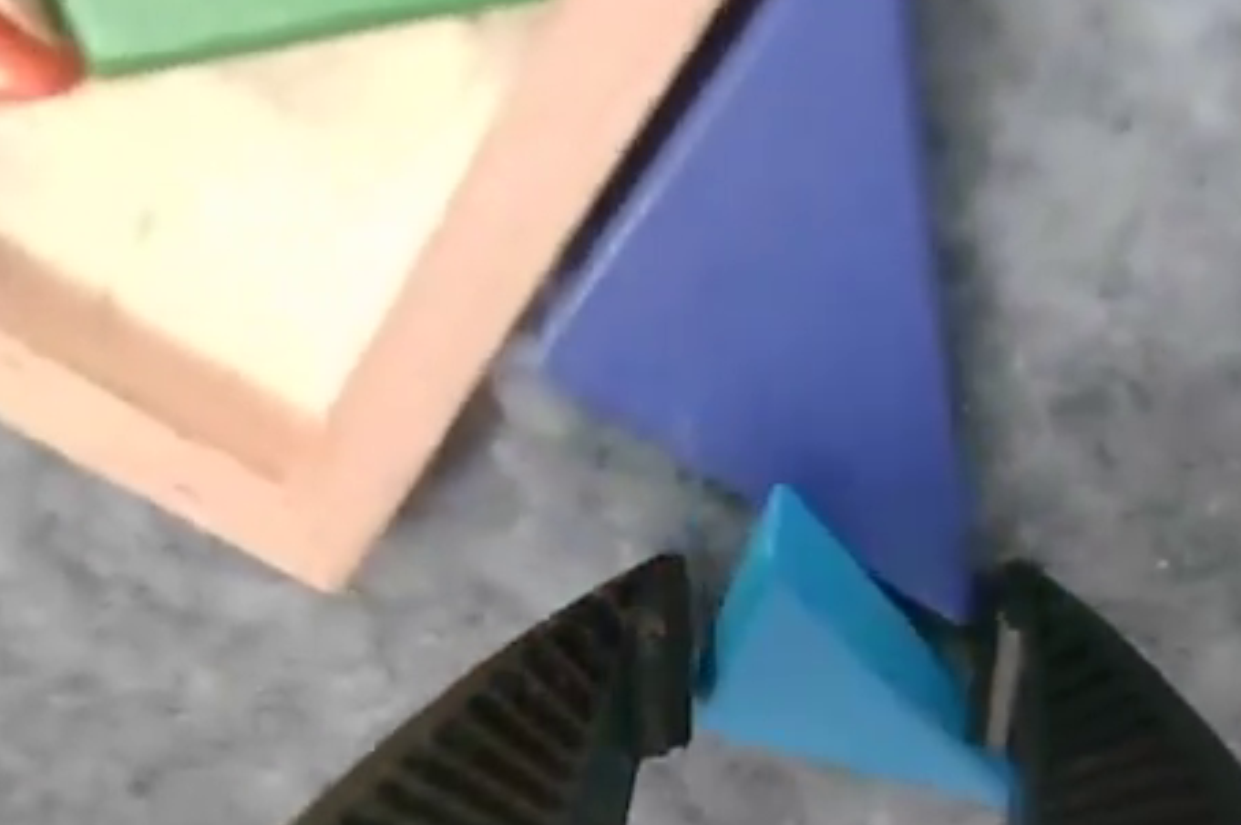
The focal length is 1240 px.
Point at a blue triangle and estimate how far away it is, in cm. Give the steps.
Position in the image: (747, 320)
Edges: (572, 282), (927, 241)
Size in the image = √((927 − 572)² + (282 − 241)²) = 357 px
Real size ≈ 3.1 cm
Distance = focal length × real size ÷ size in the image = 1240 × 3.1 ÷ 357 = 10.8 cm
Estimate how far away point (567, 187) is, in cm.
10.2
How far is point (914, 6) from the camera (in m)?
0.096
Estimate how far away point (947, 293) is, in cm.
10.7
